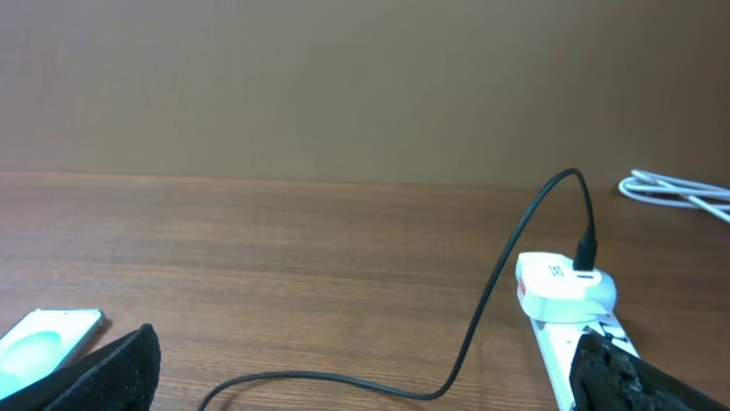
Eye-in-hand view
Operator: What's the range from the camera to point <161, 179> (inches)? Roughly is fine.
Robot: Approximately 26 in
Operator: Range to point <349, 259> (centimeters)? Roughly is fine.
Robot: Approximately 46 cm
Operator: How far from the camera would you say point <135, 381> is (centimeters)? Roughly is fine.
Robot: Approximately 9 cm
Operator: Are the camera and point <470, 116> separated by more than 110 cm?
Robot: Nope
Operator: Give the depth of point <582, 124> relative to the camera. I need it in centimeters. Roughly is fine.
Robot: Approximately 58 cm
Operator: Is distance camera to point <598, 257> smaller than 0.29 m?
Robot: Nope
